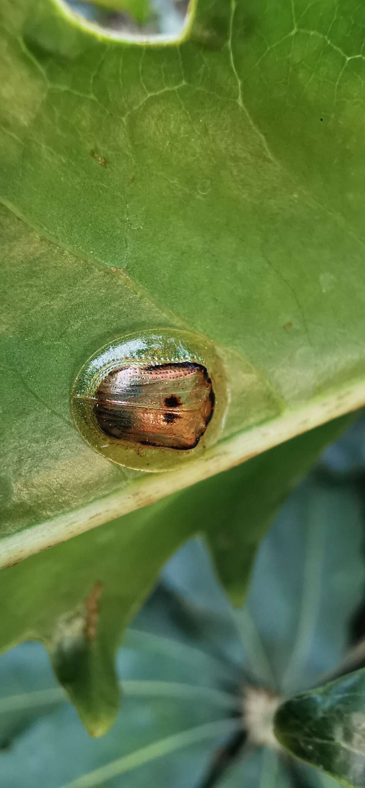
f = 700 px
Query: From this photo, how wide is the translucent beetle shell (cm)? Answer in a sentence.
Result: I'd estimate 1.0 cm.
